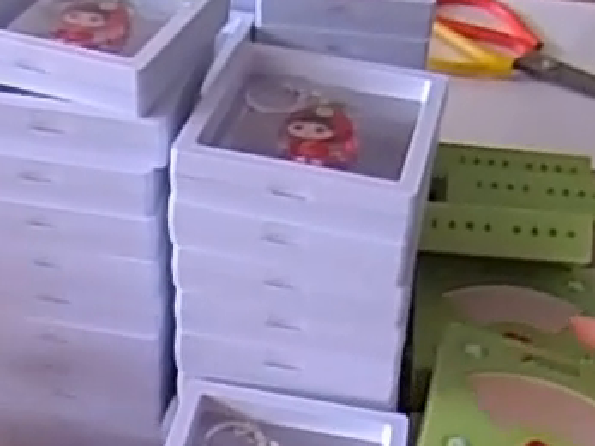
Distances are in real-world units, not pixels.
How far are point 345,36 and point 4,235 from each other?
0.677ft

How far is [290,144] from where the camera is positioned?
1.353 ft

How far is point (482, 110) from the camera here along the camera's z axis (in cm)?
80.8

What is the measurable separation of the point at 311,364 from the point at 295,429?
0.026 meters

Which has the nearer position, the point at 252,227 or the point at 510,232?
the point at 252,227

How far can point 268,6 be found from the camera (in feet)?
1.801

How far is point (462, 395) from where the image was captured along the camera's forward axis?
1.434ft

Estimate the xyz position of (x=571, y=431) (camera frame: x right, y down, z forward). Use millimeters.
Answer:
(106, 81, 428)

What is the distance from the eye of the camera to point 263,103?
0.437 m

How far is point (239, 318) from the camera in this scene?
421mm

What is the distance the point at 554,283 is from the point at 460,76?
345 millimetres

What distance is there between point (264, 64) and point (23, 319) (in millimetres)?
150

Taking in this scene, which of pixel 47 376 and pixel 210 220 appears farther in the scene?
pixel 47 376

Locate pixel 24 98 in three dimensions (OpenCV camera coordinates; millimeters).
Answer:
(-102, -47, 408)

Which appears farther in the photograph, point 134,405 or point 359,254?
point 134,405

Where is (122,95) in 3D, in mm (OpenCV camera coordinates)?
(-64, -47, 400)

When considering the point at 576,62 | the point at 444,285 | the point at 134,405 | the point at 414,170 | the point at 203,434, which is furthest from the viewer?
the point at 576,62

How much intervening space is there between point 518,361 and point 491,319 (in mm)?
63

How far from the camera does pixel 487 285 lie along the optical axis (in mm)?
547

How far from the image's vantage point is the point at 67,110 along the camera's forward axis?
406mm

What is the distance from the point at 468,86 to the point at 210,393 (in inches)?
18.76

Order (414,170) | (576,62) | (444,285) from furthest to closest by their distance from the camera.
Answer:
(576,62) → (444,285) → (414,170)

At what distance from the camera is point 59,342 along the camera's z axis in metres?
0.469
